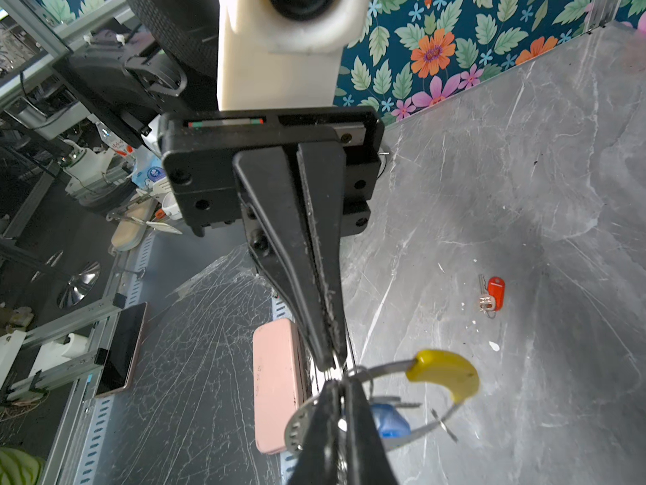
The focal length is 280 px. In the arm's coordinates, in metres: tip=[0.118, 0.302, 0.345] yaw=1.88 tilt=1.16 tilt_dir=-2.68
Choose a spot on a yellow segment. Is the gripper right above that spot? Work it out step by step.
Yellow segment: at (458, 370)
Spot straight below the gripper: (430, 445)
Error right in the picture ≈ 0.041 m
Error up in the picture ≈ 0.015 m
Picture right, in the arm's axes = (cos(yaw), sin(yaw)) = (cos(1.88), sin(1.88)) = (-0.304, 0.953)
Picture up, in the arm's axes = (-sin(yaw), cos(yaw)) = (-0.953, -0.304)
Move = error right · picture right + error up · picture up = 0.041 · (-0.304, 0.953) + 0.015 · (-0.953, -0.304) = (-0.027, 0.035) m
Goal = tip + move = (0.118, 0.302) + (-0.027, 0.035) = (0.091, 0.337) m
Distance to move = √((-0.027)² + 0.035²) = 0.044 m
Lined up (within 0.02 m)? 0.044 ≥ 0.02, so no
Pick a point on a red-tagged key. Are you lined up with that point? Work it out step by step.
Red-tagged key: at (495, 283)
Spot straight below the gripper: (430, 445)
Error right in the picture ≈ 0.126 m
Error up in the picture ≈ 0.175 m
Picture right, in the arm's axes = (cos(yaw), sin(yaw)) = (cos(1.88), sin(1.88)) = (-0.304, 0.953)
Picture up, in the arm's axes = (-sin(yaw), cos(yaw)) = (-0.953, -0.304)
Move = error right · picture right + error up · picture up = 0.126 · (-0.304, 0.953) + 0.175 · (-0.953, -0.304) = (-0.205, 0.067) m
Goal = tip + move = (0.118, 0.302) + (-0.205, 0.067) = (-0.087, 0.369) m
Distance to move = √((-0.205)² + 0.067²) = 0.216 m
Lined up (within 0.02 m)? 0.216 ≥ 0.02, so no
